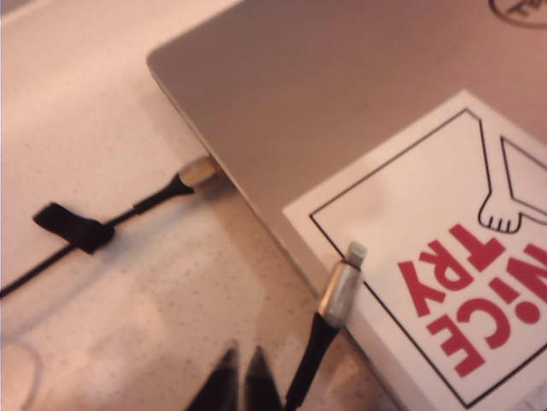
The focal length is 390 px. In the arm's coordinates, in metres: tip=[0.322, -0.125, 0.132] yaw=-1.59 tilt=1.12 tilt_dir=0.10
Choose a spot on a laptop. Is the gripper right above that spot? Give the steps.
Laptop: at (289, 89)
Going straight down, the gripper lands at: (285, 394)
Gap right in the image ~ 0.007 m
Gap up in the image ~ 0.122 m
Image right, in the arm's axes = (cos(yaw), sin(yaw)) = (cos(-1.59), sin(-1.59)) = (-0.019, -1.000)
Image up, in the arm's axes = (-sin(yaw), cos(yaw)) = (1.000, -0.019)
Move = gap right * image right + gap up * image up = 0.007 * (-0.019, -1.000) + 0.122 * (1.000, -0.019) = (0.122, -0.009) m
Goal = tip + move = (0.322, -0.125) + (0.122, -0.009) = (0.444, -0.134) m
Distance to move = sqrt(0.122**2 + (-0.009)**2) = 0.122 m
Lined up (within 0.02 m)? 0.122 >= 0.02, so no
